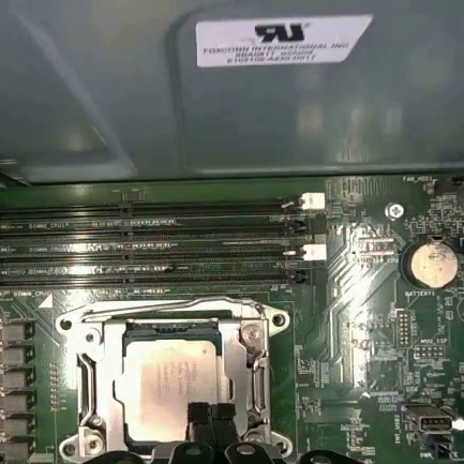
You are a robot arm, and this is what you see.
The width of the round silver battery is 21 millimeters.
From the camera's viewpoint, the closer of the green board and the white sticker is the white sticker.
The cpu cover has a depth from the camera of 181 millimeters.
